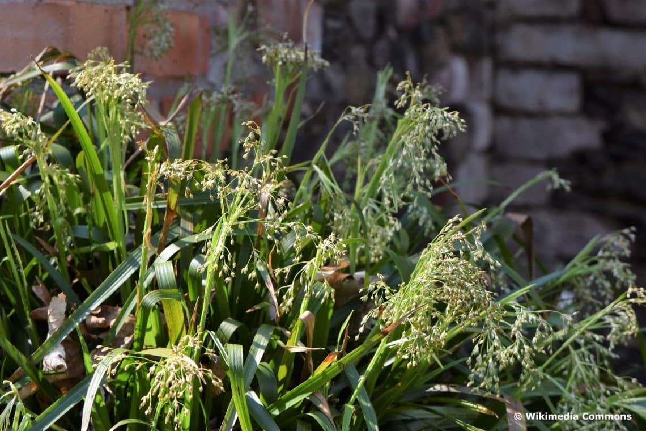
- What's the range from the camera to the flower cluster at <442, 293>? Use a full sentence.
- The distance from the camera to the flower cluster at <442, 293> is 973 mm.
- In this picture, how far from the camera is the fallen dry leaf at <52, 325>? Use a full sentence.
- In this image, the depth of the fallen dry leaf at <52, 325> is roughly 1060 mm.
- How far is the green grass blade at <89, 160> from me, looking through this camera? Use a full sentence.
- The green grass blade at <89, 160> sits 1106 mm from the camera.
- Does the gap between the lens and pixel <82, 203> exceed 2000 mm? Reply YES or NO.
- NO
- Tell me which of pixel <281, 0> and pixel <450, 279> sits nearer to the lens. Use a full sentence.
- For pixel <281, 0> versus pixel <450, 279>, closer to the camera is pixel <450, 279>.
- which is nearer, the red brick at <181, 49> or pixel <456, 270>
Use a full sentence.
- Between the red brick at <181, 49> and pixel <456, 270>, the lens is nearest to pixel <456, 270>.
